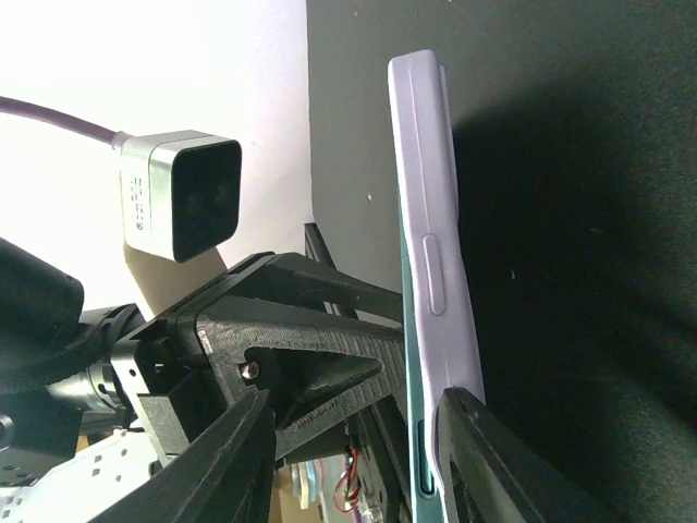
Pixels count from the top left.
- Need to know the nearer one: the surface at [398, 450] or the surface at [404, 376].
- Measured from the camera, the closer of the surface at [398, 450] and the surface at [404, 376] is the surface at [404, 376].
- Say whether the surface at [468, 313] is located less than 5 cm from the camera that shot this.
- No
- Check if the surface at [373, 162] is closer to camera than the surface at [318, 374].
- No
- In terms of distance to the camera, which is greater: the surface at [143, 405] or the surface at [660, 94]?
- Comparing how far the surface at [143, 405] and the surface at [660, 94] are from the camera, the farther is the surface at [143, 405].
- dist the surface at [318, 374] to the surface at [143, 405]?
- The distance from the surface at [318, 374] to the surface at [143, 405] is 7 cm.
